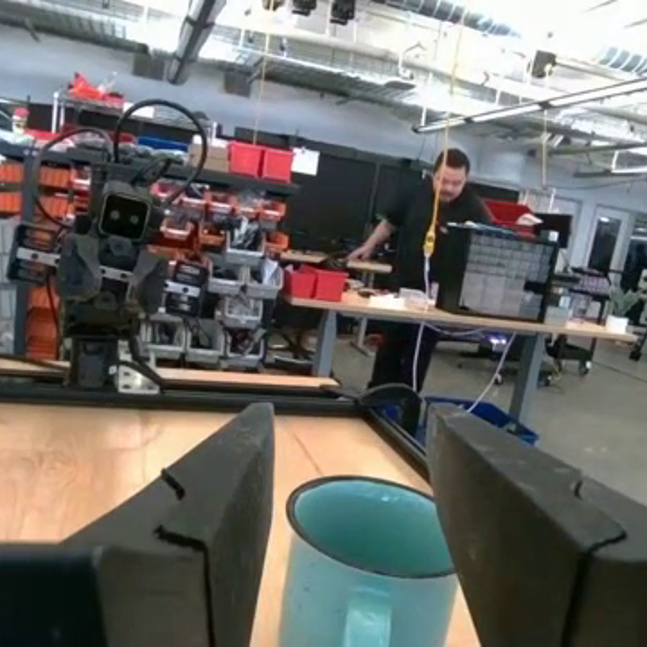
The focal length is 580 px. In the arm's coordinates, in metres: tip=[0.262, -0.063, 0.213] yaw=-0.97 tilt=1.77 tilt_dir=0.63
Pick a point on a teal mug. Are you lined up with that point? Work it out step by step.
Teal mug: at (371, 581)
Where the gripper would land if it went straight down: below the image
Offset right in the image ≈ 0.048 m
Offset up in the image ≈ 0.162 m
Image right, in the arm's axes = (cos(yaw), sin(yaw)) = (cos(-0.97), sin(-0.97)) = (0.565, -0.825)
Image up, in the arm's axes = (-sin(yaw), cos(yaw)) = (0.825, 0.565)
Move = offset right · image right + offset up · image up = 0.048 · (0.565, -0.825) + 0.162 · (0.825, 0.565) = (0.161, 0.052) m
Target = tip + move = (0.262, -0.063) + (0.161, 0.052) = (0.423, -0.011) m
Distance to move = √(0.161² + 0.052²) = 0.169 m
Lined up (within 0.02 m)? 0.169 ≥ 0.02, so no
